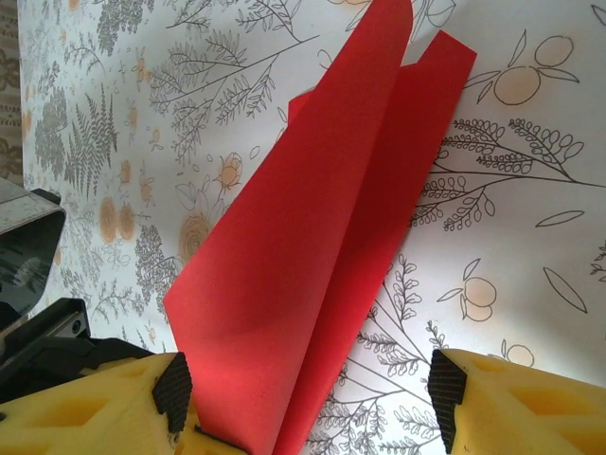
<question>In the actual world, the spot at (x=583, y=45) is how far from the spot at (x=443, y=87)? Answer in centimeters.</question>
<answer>3.5 cm or so.</answer>
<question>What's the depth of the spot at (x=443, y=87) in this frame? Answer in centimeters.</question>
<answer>I'd say 11.2 cm.</answer>
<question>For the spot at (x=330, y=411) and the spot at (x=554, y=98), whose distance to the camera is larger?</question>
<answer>Farther: the spot at (x=330, y=411)</answer>
